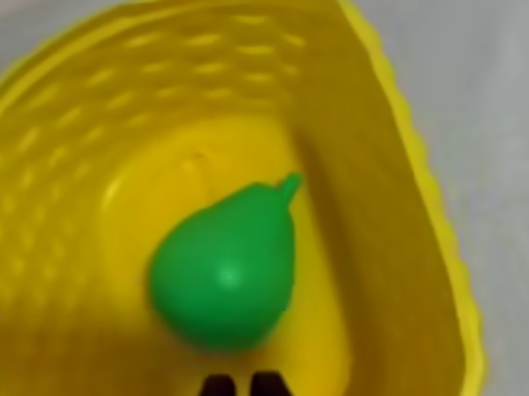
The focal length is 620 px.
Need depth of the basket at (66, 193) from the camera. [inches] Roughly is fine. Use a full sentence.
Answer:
The estimated depth of the basket at (66, 193) from the camera is 13 inches.
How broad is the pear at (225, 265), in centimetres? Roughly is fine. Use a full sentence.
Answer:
The estimated width of the pear at (225, 265) is 7 centimetres.
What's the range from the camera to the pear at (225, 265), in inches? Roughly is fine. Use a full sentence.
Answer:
The range from the camera to the pear at (225, 265) is 11 inches.
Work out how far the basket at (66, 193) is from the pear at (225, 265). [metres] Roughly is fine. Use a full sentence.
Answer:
From the basket at (66, 193) to the pear at (225, 265) it is 0.11 metres.
